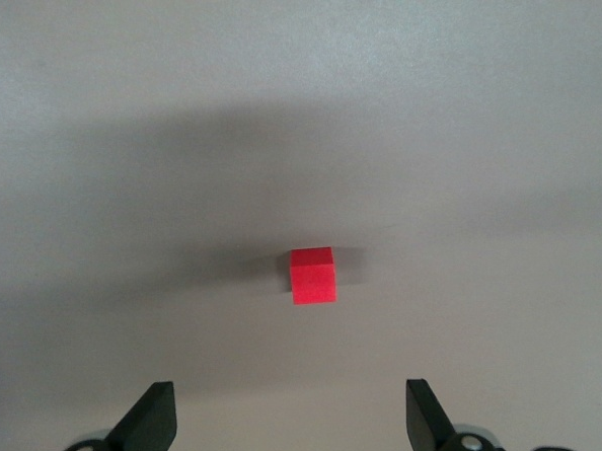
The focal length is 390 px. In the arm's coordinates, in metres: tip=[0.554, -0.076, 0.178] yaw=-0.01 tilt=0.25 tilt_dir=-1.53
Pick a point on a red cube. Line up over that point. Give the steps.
Red cube: pixel (311, 264)
Going straight down, the gripper lands at: (299, 237)
Offset right in the picture ~ 0.010 m
Offset up in the picture ~ -0.012 m
Picture right, in the arm's axes = (cos(yaw), sin(yaw)) = (cos(-0.01), sin(-0.01)) = (1.000, -0.010)
Picture up, in the arm's axes = (-sin(yaw), cos(yaw)) = (0.010, 1.000)
Move = offset right * picture right + offset up * picture up = 0.010 * (1.000, -0.010) + (-0.012) * (0.010, 1.000) = (0.010, -0.012) m
Target = tip + move = (0.554, -0.076) + (0.010, -0.012) = (0.564, -0.088) m
Length of the move = sqrt(0.010**2 + (-0.012)**2) = 0.016 m
Already lined up (within 0.02 m)? 0.016 < 0.02, so yes
